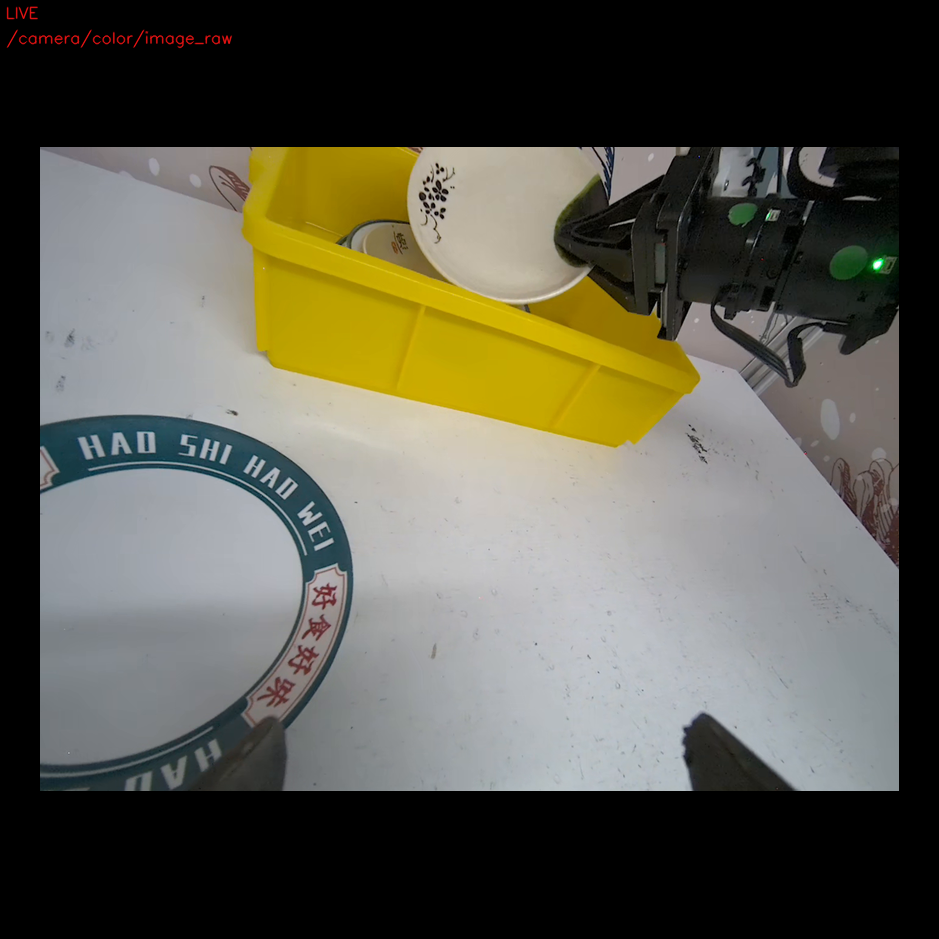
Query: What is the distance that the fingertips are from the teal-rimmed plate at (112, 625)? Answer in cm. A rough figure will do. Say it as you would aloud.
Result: eighteen centimetres
